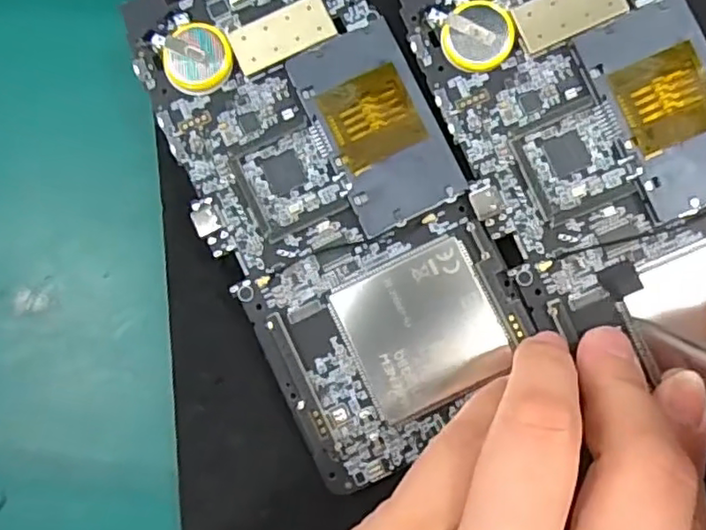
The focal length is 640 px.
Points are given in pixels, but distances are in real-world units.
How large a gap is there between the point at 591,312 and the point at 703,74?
2.81 inches

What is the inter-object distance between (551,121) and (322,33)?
0.232 feet

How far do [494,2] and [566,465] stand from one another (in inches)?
4.99

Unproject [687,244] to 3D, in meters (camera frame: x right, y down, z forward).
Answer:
(0.092, -0.006, 0.175)

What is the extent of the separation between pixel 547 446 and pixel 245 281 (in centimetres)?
9.5

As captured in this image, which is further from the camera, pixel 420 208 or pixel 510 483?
pixel 420 208

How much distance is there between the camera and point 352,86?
0.184 m

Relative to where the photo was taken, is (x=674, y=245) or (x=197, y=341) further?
(x=197, y=341)

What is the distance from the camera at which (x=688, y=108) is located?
17.3 cm

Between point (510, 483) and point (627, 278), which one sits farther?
point (627, 278)

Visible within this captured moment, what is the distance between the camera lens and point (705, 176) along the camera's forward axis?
0.171 meters

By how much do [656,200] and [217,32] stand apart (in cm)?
13.3

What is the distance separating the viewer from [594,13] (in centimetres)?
17.6

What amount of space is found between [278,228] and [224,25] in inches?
2.47

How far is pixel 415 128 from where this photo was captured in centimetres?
18.6

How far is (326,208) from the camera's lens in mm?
187

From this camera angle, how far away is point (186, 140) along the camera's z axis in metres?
0.188

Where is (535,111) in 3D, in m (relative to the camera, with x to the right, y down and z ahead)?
(0.052, -0.044, 0.181)

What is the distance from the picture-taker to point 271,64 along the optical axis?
187 mm

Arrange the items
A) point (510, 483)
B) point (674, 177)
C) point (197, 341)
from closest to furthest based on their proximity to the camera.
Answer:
1. point (510, 483)
2. point (674, 177)
3. point (197, 341)

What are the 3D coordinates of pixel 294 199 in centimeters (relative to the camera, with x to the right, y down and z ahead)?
(-1.7, -1.9, 18.7)

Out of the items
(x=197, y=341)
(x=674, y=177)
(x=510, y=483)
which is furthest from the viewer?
(x=197, y=341)

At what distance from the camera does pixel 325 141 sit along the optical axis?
186 mm
